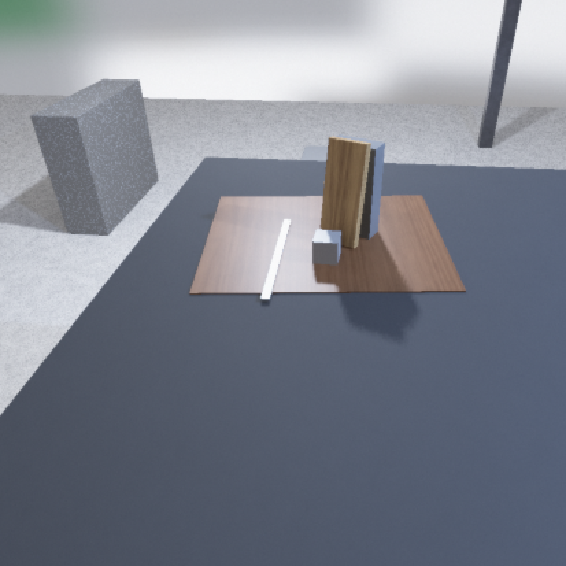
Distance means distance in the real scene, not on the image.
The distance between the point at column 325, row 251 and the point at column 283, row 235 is 10 cm.
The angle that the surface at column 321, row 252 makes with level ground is 90 degrees.
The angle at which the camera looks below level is 34 degrees.
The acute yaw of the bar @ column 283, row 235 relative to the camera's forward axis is 9 degrees.
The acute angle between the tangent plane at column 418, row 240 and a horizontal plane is 0 degrees.
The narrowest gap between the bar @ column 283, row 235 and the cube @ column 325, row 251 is 4 cm.
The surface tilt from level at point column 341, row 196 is 80 degrees.
